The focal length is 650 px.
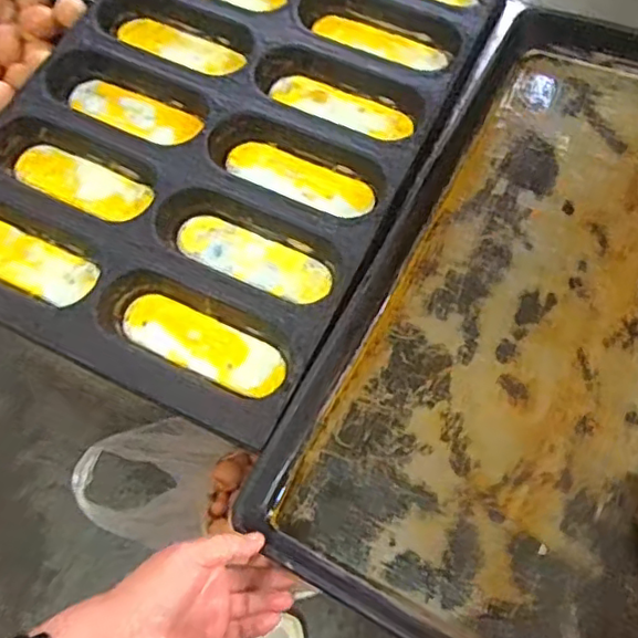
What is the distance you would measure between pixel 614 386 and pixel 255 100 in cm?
45.1

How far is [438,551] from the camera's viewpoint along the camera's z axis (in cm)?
51.7

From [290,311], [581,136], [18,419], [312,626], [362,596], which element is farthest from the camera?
[18,419]

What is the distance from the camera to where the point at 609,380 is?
0.546m

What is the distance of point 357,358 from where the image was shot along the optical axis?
0.596m

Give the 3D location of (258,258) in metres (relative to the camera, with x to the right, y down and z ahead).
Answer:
(-0.058, -0.059, 0.630)

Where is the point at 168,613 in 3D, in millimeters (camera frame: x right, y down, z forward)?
(-97, 190, 439)

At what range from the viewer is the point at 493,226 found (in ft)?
2.058

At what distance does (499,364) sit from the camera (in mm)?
574

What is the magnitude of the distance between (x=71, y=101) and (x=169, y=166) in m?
0.169

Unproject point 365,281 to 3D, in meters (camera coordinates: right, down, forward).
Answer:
(0.043, -0.034, 0.585)

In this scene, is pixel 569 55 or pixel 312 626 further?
pixel 312 626

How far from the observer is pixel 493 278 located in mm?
606

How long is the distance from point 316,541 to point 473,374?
0.194 metres

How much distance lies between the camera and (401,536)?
52.8 centimetres

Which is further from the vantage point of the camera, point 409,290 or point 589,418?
point 409,290

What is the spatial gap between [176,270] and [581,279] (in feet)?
1.222

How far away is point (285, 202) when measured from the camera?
60.6 cm

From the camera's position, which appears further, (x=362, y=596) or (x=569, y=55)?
(x=569, y=55)

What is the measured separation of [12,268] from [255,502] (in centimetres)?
33.7

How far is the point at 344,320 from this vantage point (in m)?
0.573

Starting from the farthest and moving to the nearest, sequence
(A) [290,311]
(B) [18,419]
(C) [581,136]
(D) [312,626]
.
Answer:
(B) [18,419]
(D) [312,626]
(C) [581,136]
(A) [290,311]

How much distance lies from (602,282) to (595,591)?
10.26 inches
